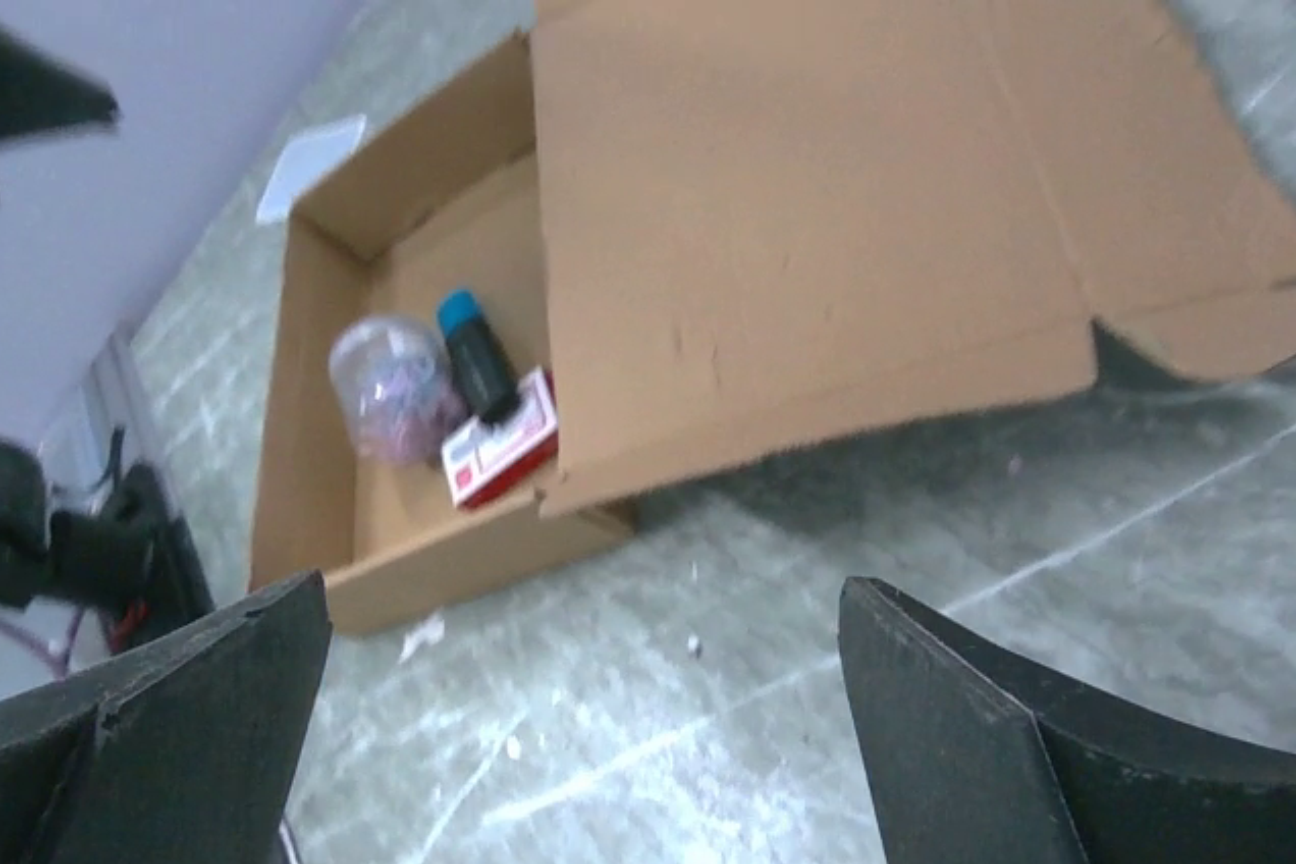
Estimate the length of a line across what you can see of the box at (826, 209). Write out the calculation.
Actual size: about 43.8 cm
Endpoints: (273, 369), (1218, 96)
Size in the image = sqrt((1218 - 273)^2 + (369 - 96)^2) = 984 px
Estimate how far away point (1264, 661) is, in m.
0.234
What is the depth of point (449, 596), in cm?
40.7
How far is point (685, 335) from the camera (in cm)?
32.3
